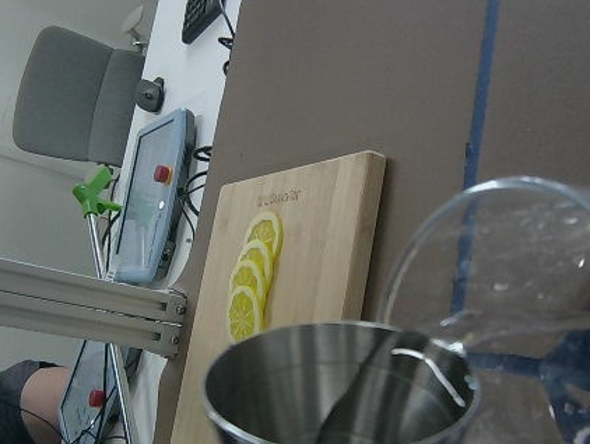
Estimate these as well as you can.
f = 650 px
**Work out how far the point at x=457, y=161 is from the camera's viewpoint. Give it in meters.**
Looks like 0.424 meters.

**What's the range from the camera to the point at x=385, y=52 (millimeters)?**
The camera is 522 millimeters from the point at x=385, y=52.

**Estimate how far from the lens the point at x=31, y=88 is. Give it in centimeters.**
217.5 centimeters or so.

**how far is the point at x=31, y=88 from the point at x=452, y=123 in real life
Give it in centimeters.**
My estimate is 203.3 centimeters.

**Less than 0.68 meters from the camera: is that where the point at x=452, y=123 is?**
Yes

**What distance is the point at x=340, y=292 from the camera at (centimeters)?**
Close to 46.3 centimeters.

